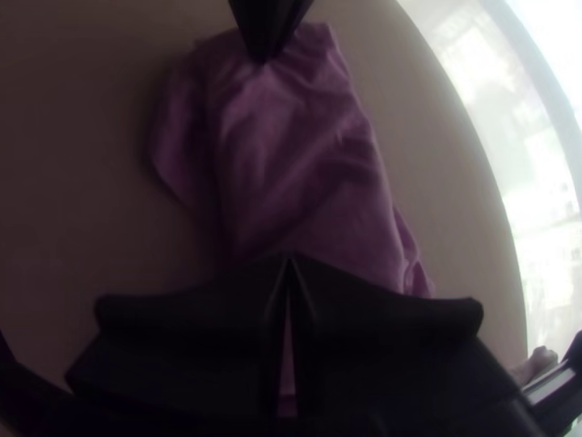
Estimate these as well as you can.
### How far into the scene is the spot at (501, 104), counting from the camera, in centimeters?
approximately 41.9 cm

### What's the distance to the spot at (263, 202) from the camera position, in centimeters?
approximately 13.7 cm

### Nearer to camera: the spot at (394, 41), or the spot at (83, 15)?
the spot at (83, 15)

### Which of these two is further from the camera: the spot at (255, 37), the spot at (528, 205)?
the spot at (528, 205)

